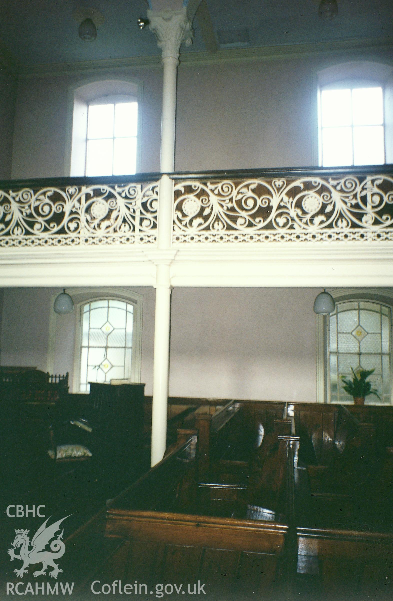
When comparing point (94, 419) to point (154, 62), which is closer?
point (94, 419)

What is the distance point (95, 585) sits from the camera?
2014 mm

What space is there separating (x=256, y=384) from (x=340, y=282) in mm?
3521

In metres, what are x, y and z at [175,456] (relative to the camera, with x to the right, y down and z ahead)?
(-0.16, 1.13, 3.23)

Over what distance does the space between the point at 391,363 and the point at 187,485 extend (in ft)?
18.0

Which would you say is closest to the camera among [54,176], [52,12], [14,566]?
[14,566]

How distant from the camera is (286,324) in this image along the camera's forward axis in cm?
783

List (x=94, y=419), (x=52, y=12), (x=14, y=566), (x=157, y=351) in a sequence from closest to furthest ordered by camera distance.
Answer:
1. (x=14, y=566)
2. (x=157, y=351)
3. (x=94, y=419)
4. (x=52, y=12)

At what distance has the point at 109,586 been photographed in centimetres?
203

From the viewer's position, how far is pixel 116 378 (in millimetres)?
8141

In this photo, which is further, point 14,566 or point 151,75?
point 151,75

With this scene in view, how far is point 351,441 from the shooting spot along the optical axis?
3922mm

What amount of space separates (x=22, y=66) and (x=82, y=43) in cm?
149

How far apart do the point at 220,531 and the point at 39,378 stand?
637 centimetres

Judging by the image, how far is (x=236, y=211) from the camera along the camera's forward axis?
600cm

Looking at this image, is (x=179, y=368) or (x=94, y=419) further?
(x=179, y=368)

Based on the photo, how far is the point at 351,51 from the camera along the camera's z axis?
305 inches

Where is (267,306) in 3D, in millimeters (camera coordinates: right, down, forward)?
(1265, 105, 7906)

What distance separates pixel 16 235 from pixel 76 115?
4504 millimetres

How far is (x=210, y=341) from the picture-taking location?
7.97 metres

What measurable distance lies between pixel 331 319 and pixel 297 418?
217cm

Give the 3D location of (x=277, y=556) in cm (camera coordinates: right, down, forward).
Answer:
(37, 116, 200)

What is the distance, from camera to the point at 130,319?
8.55 metres
